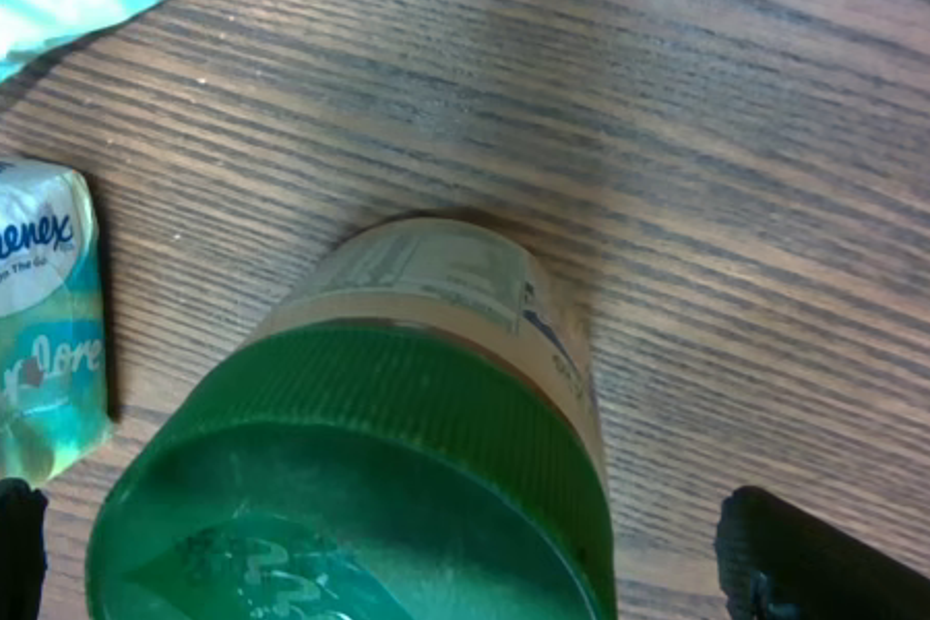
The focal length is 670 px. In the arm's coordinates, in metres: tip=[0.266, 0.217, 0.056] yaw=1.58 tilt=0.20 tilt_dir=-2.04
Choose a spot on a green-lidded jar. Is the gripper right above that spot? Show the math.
Green-lidded jar: pixel (354, 509)
Where the gripper would land: (448, 338)
Gap right in the picture: about -0.001 m
Gap up in the picture: about 0.020 m (measured parallel to the ground, though from here the point appears below the landing spot)
Picture right, in the arm's axes = (cos(yaw), sin(yaw)) = (cos(1.58), sin(1.58)) = (-0.009, 1.000)
Picture up, in the arm's axes = (-sin(yaw), cos(yaw)) = (-1.000, -0.009)
Move = gap right * picture right + gap up * picture up = -0.001 * (-0.009, 1.000) + 0.020 * (-1.000, -0.009) = (-0.020, -0.001) m
Goal = tip + move = (0.266, 0.217) + (-0.020, -0.001) = (0.246, 0.216) m
Length of the move = sqrt((-0.020)^2 + (-0.001)^2) = 0.02002 m
Lined up (within 0.02 m)? 0.02002 >= 0.02, so no
